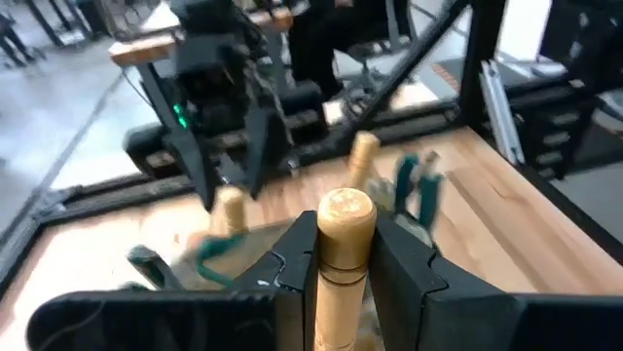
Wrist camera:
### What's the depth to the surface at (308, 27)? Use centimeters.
The camera is 173.3 cm from the surface at (308, 27).

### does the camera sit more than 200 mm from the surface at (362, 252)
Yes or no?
No

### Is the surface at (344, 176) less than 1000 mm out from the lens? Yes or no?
Yes

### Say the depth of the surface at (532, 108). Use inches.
Its depth is about 20.9 in.

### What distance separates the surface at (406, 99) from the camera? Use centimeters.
It's 61.2 cm away.

